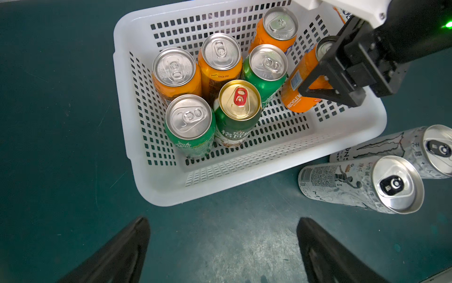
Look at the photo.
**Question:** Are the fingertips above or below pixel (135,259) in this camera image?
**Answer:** above

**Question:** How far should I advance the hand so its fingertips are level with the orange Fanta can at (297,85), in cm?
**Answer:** 18.5 cm

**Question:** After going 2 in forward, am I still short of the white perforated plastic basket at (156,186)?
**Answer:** yes

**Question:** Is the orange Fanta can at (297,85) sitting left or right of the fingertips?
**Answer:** right

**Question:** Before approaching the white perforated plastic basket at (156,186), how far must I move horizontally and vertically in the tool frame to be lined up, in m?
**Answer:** 0.079 m left, 0.045 m down

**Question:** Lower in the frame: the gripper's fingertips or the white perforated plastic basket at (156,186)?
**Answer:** the gripper's fingertips

